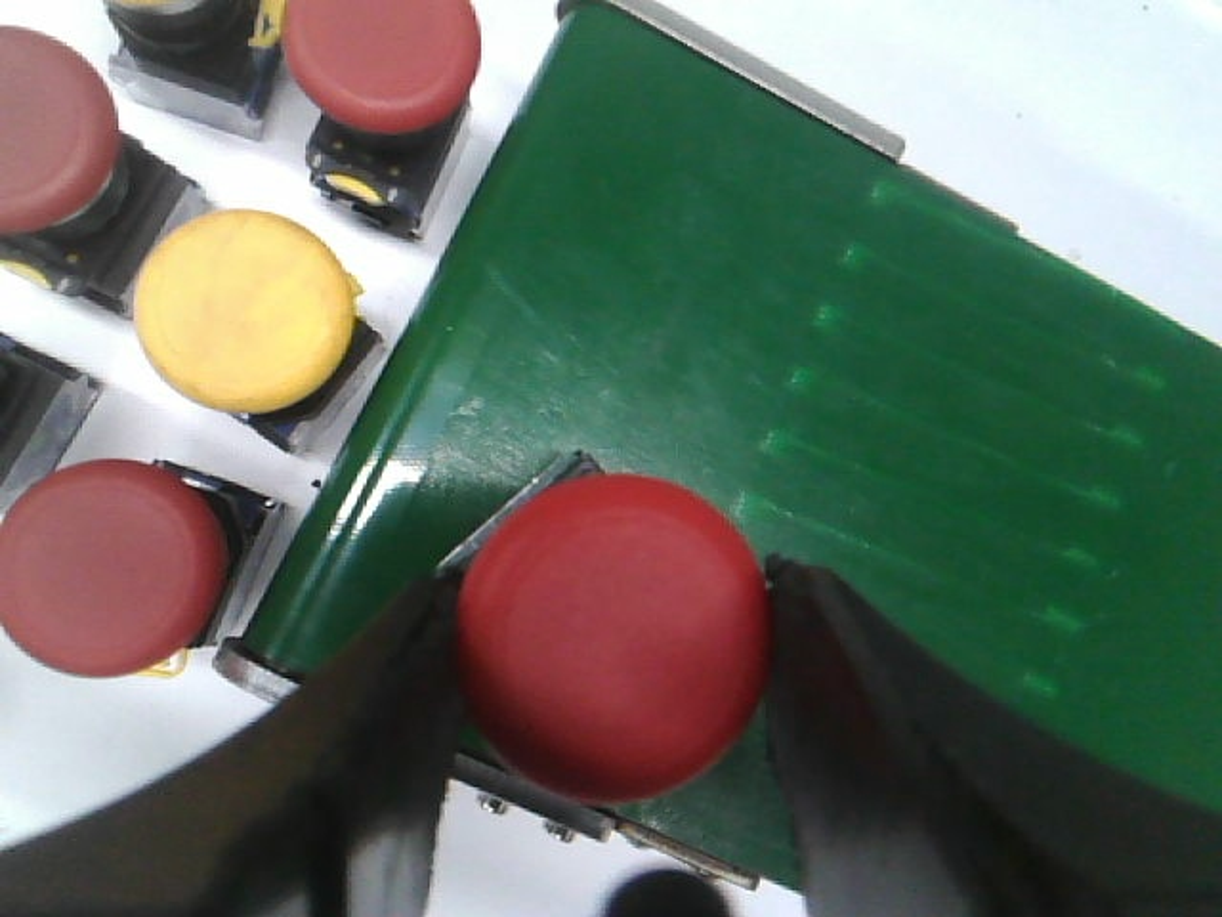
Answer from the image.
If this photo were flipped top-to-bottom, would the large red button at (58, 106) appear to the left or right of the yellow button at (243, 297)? left
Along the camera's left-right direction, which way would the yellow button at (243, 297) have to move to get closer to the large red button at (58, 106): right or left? left
